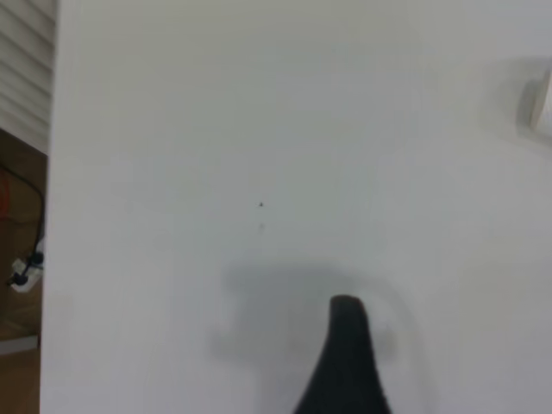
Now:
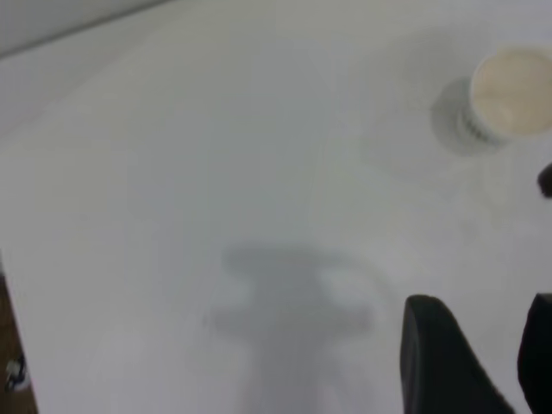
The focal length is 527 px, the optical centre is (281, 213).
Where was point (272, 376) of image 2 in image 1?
[322, 287]
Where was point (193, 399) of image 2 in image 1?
[226, 289]
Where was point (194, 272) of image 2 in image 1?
[263, 152]
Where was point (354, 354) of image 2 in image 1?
[425, 287]
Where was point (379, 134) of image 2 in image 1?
[518, 46]
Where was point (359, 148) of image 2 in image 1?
[490, 58]
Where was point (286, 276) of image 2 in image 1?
[367, 181]
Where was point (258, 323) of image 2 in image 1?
[320, 225]
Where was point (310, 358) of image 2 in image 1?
[371, 278]
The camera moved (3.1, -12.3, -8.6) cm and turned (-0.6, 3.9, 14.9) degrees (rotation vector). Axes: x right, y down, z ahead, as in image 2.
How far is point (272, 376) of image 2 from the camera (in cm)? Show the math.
Match in image 1: (322, 287)
Lens distortion: small
With the camera's turn undone = (322, 287) rotated by (0.6, -3.9, -14.9) degrees = (303, 273)
Disparity in y = 273 - 376 = -103 px
Pixels from centre = 273 - 213 = 60 px
Depth = (focal length * move down - pixels from centre * move ahead) / disparity = (527 * (-12.3) - 60 * (-8.6)) / (-103) = (-6482.1 - (-516)) / (-103) = -5966.1 / (-103) = 57.9 cm
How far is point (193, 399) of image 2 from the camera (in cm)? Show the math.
Match in image 1: (226, 289)
Lens distortion: small
With the camera's turn undone = (226, 289) rotated by (0.6, -3.9, -14.9) degrees = (211, 300)
Disparity in y = 300 - 399 = -99 px
Pixels from centre = 300 - 213 = 87 px
Depth = (focal length * move down - pixels from centre * move ahead) / disparity = (527 * (-12.3) - 87 * (-8.6)) / (-99) = (-6482.1 - (-748.2)) / (-99) = -5733.9 / (-99) = 57.9 cm
